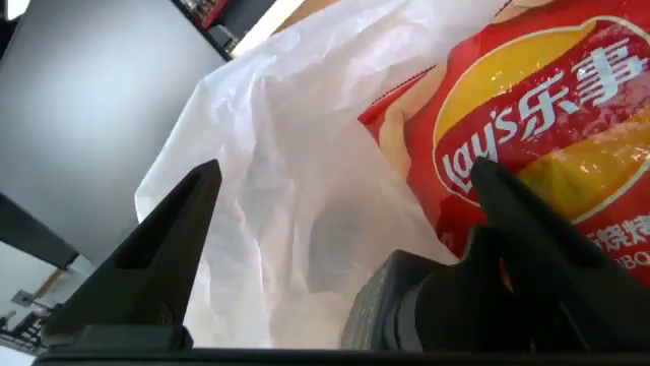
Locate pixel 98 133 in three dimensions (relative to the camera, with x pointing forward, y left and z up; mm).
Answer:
(450, 307, 66)

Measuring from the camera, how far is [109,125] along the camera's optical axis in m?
0.44

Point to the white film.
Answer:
(274, 132)

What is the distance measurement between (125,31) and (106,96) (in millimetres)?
98

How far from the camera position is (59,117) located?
0.44m

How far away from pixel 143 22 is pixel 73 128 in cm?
20.7

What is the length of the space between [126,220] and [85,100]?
0.22 metres

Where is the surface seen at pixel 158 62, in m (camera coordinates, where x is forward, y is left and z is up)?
(0.375, 0.186, 0.136)

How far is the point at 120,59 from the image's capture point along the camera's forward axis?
1.243 feet

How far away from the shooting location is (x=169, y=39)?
0.36 metres

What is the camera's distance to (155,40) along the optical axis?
35.9cm

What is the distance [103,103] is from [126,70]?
6.6 centimetres

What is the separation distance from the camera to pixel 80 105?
42.5 cm

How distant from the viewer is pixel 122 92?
0.41 m

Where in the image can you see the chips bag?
(549, 112)

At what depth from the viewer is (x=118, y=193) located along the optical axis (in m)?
0.52
